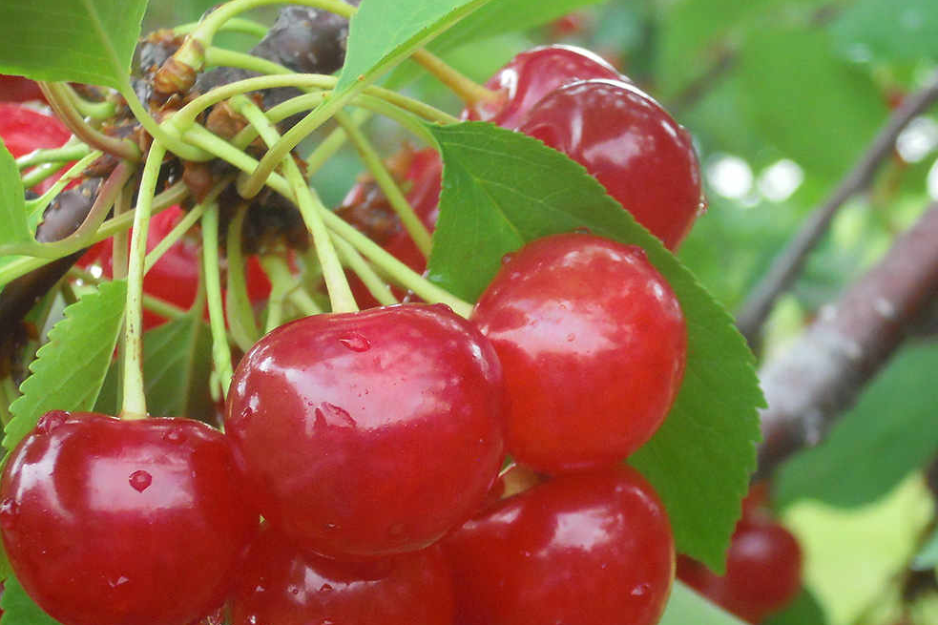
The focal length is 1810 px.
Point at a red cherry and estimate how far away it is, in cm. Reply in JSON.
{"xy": [367, 427], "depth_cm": 12.6}
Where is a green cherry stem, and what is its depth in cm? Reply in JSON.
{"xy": [136, 290], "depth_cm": 13.7}
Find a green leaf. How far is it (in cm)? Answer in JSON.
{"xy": [719, 357], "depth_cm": 15.1}
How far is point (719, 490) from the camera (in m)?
0.155
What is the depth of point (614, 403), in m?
0.135
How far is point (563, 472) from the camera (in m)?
0.141
